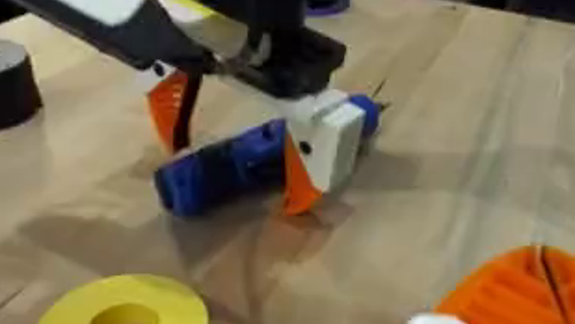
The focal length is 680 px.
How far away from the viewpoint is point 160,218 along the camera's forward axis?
19.21 inches

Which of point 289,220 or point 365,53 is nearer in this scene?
point 289,220

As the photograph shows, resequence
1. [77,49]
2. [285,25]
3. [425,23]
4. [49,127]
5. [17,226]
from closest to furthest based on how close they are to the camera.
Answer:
[285,25]
[17,226]
[49,127]
[77,49]
[425,23]

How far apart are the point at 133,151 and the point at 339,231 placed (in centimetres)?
19.2

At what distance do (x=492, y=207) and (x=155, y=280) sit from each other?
0.844 ft

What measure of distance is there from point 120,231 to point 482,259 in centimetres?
24.8

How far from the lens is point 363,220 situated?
0.489 metres

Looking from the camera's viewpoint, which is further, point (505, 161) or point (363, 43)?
point (363, 43)

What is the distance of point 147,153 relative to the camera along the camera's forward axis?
0.566 metres

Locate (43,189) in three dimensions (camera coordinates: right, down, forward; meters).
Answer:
(-0.174, 0.021, 0.519)

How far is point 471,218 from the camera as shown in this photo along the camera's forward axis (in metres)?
0.493

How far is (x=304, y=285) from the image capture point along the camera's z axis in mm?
426

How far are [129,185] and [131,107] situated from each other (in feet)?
0.433

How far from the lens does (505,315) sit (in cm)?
13.3

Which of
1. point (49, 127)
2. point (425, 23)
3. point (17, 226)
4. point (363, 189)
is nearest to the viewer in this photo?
point (17, 226)

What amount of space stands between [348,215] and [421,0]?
1.788ft

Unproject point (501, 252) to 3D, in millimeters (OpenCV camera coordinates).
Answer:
(149, 62, 456)

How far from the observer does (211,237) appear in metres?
0.469

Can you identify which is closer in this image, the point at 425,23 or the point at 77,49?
the point at 77,49

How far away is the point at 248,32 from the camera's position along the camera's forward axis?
0.395 m

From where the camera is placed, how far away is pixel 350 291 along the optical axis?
1.381 ft

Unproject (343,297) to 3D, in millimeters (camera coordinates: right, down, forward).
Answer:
(35, 84, 416)

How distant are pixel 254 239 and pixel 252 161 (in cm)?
6.2
